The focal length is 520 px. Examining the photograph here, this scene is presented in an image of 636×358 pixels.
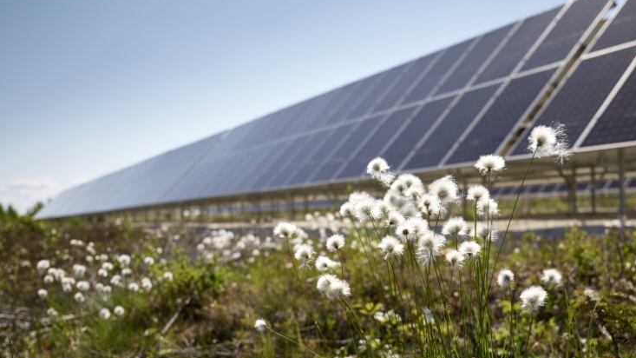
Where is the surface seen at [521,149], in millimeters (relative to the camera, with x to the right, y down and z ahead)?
(3578, -525, 9047)

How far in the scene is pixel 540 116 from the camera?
9620 millimetres

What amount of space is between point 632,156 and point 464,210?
15.3 feet

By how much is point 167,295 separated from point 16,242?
8869 mm

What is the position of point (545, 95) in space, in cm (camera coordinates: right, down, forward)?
(481, -177, 1089)

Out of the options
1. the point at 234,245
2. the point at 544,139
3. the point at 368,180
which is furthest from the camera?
the point at 368,180

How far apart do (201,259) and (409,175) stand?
5.01 meters

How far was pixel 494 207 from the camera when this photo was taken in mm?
2491

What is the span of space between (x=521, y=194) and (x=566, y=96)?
16982mm

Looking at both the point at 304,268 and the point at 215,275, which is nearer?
the point at 304,268

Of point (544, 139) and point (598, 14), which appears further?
point (598, 14)

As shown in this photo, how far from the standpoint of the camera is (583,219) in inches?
515

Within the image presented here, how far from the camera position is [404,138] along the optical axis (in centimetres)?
1284

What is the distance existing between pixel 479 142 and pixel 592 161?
119 inches

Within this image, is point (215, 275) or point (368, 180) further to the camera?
point (368, 180)

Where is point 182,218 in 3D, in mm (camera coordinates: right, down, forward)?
(-7059, 2060, 27109)

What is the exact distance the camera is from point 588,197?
90.6ft

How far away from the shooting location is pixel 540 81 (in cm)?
1095

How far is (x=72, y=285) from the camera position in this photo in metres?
7.68

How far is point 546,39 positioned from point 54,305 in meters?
11.8

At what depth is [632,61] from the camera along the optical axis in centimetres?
947

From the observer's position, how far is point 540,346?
386 cm

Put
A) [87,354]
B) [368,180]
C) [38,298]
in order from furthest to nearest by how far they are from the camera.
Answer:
[368,180] > [38,298] > [87,354]
